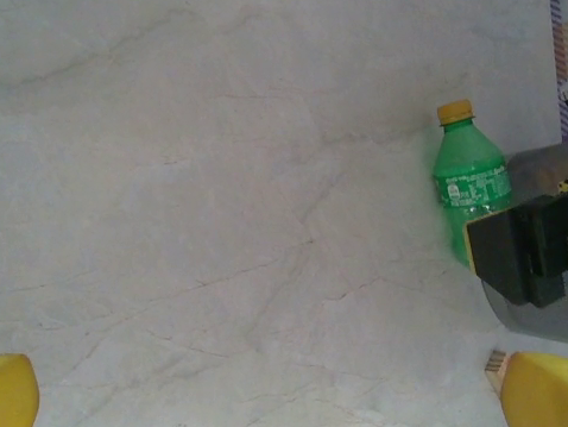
The arm's lateral step to align the jaws with the green bottle is 18.4 centimetres right.
The fingertips would draw even with the green bottle after a forward move of 31.5 centimetres.
